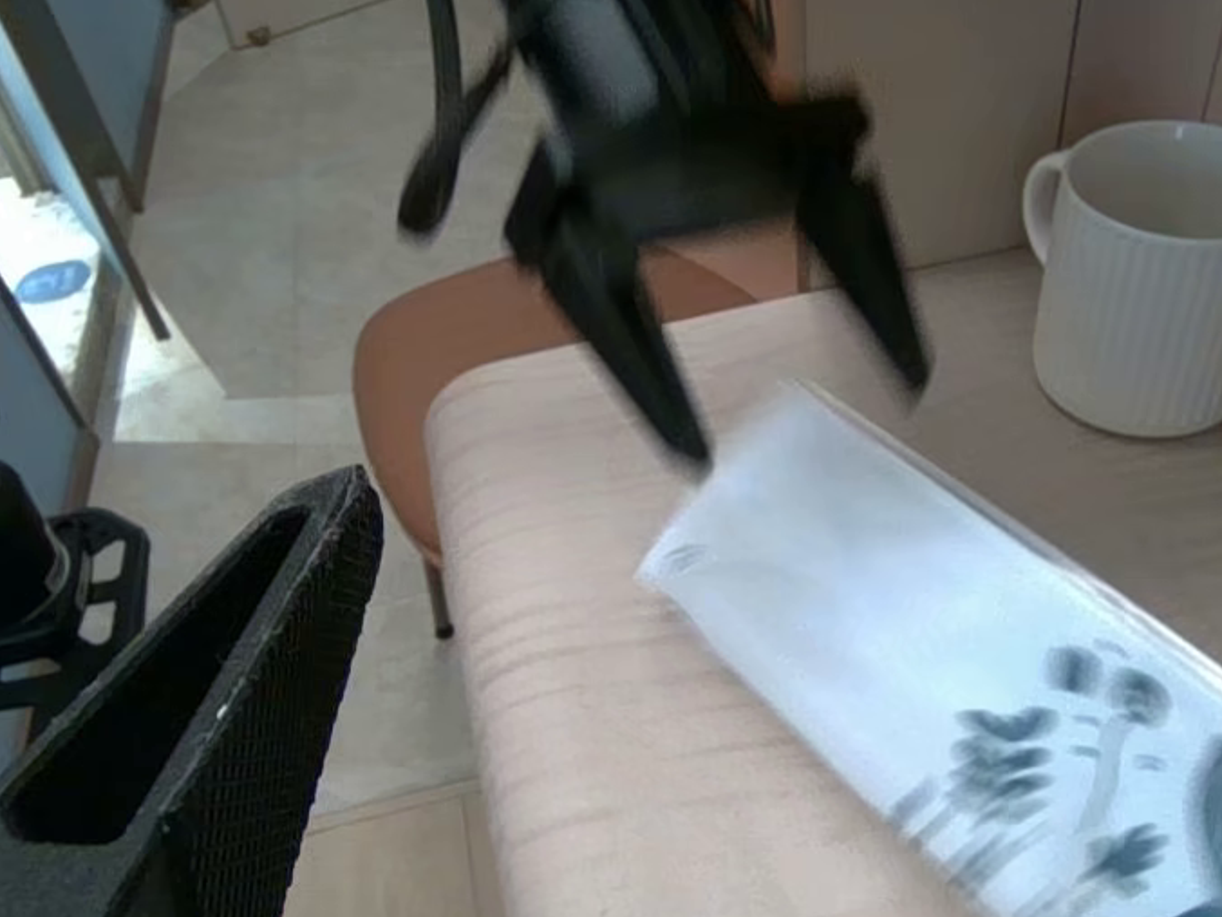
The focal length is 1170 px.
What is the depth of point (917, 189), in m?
0.543
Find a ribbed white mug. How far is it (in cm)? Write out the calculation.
Position in the image: (1161, 277)
Opposite edges: (1094, 428), (1192, 120)
Span in pixels = √((1192 - 1094)² + (428 - 120)²) = 323 px
Physical span ≈ 12.8 cm
Depth = focal length × physical span / span in pixels = 1170 × 12.8 / 323 = 46.4 cm
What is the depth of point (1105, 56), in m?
0.517
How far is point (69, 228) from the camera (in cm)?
202.9
